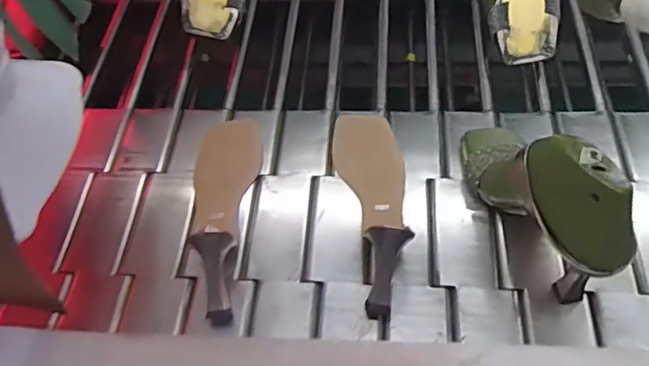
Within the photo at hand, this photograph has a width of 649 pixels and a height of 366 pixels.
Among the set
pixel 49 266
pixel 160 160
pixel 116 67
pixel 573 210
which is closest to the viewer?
pixel 573 210

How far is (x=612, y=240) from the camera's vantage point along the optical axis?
0.413 meters

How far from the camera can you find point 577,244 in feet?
1.422

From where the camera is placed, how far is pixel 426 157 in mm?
613

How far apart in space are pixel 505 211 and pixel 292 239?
22.5 cm

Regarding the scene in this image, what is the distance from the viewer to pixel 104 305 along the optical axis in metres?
0.549

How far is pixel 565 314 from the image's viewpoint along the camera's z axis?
51.2 cm

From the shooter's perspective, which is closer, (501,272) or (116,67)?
(501,272)

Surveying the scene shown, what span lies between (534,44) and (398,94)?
0.367 metres

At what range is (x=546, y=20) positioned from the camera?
2.153ft

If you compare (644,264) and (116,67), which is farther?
(116,67)

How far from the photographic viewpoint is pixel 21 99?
1.428ft

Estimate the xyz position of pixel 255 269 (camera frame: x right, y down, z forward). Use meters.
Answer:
(-0.070, 0.089, 0.557)

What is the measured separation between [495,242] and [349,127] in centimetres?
21.1

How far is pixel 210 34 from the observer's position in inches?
26.54

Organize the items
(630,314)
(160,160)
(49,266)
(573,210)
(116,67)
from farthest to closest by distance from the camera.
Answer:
(116,67)
(160,160)
(49,266)
(630,314)
(573,210)

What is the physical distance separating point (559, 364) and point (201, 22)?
1.798 ft

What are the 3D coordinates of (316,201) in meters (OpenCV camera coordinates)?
(-0.009, 0.020, 0.594)

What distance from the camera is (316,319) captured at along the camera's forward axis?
521mm

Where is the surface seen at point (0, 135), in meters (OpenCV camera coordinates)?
(-0.254, -0.038, 0.425)

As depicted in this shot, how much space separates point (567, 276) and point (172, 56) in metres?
0.749

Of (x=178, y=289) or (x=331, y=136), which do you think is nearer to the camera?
(x=178, y=289)

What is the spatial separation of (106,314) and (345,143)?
31.4 cm
